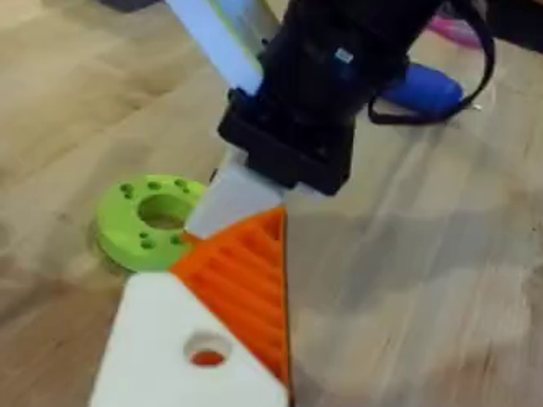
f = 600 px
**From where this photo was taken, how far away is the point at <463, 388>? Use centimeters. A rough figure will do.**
roughly 36cm

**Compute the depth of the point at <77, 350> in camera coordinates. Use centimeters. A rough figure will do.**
roughly 33cm

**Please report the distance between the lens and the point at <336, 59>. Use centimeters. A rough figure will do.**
roughly 25cm

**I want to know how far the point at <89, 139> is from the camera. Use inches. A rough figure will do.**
roughly 19in

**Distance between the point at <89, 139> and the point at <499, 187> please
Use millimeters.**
roughly 368mm

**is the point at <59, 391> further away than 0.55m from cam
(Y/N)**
N

